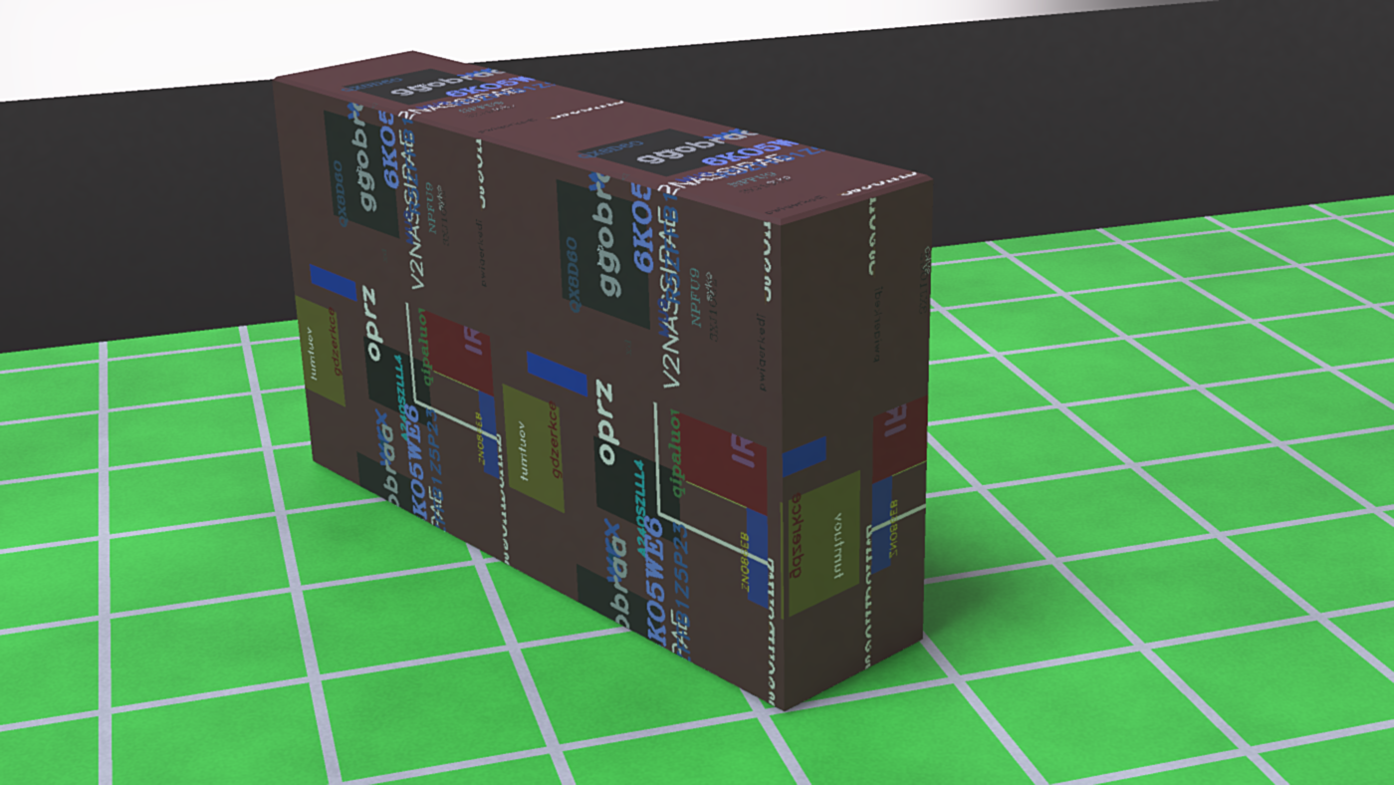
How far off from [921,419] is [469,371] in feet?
0.336

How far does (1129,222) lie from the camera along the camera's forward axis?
133.38 inches

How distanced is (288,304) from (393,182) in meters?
2.737

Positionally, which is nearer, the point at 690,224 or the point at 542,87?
the point at 690,224

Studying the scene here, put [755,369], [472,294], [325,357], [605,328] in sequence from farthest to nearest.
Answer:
[325,357] → [472,294] → [605,328] → [755,369]

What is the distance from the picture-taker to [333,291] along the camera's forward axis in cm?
45.0

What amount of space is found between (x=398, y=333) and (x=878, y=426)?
0.408 feet

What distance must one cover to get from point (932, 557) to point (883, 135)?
3615mm

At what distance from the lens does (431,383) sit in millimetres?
428

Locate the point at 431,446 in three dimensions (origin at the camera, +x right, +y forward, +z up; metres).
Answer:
(-0.060, 0.436, -0.012)

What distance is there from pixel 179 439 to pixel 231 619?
103 mm

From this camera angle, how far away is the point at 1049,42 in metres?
4.788

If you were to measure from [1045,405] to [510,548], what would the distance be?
15.7cm

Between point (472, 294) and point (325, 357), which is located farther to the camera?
point (325, 357)

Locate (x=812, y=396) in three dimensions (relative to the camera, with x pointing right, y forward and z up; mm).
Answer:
(21, 347, -1)

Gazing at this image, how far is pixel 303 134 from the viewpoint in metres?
0.441

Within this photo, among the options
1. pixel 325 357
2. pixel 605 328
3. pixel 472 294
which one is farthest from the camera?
pixel 325 357

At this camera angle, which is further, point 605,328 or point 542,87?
point 542,87

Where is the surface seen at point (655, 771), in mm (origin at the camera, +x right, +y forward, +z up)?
(-7, 349, -68)

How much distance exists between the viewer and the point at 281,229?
3469mm

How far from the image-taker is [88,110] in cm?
436.0

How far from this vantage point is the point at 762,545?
35.7 centimetres

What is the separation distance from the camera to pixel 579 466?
0.394 metres
